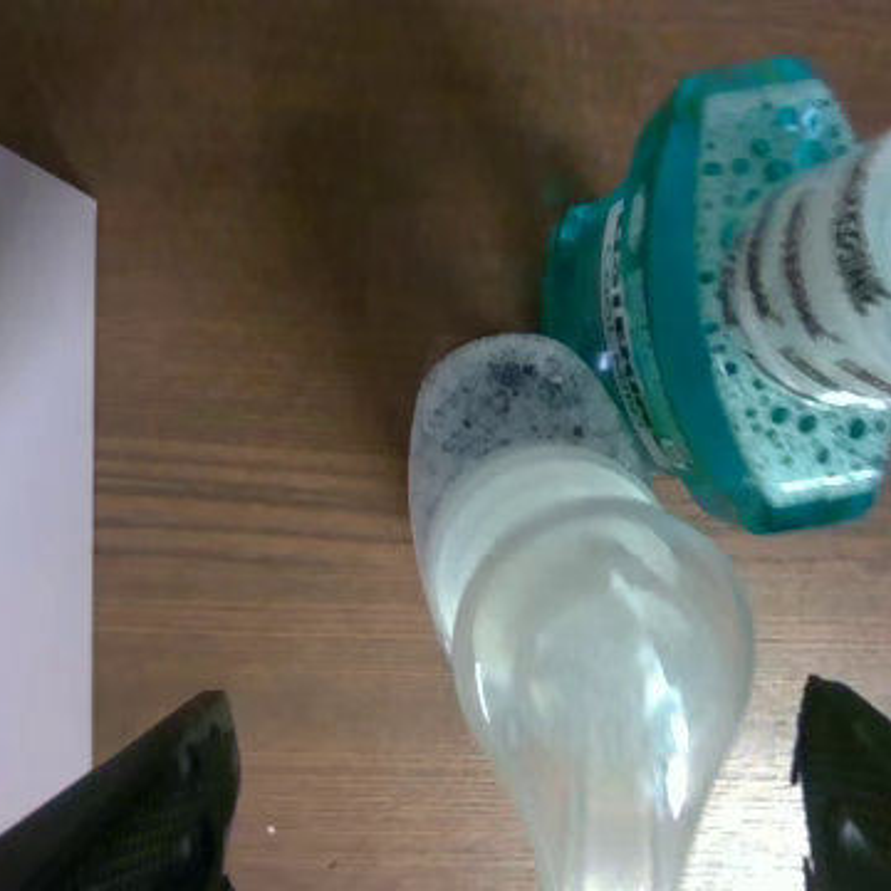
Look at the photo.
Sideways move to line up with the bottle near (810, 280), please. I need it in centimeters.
3.5 cm right
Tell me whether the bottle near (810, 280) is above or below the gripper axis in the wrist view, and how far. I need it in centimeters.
5.1 cm up
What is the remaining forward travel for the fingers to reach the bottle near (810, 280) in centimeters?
about 1.5 cm
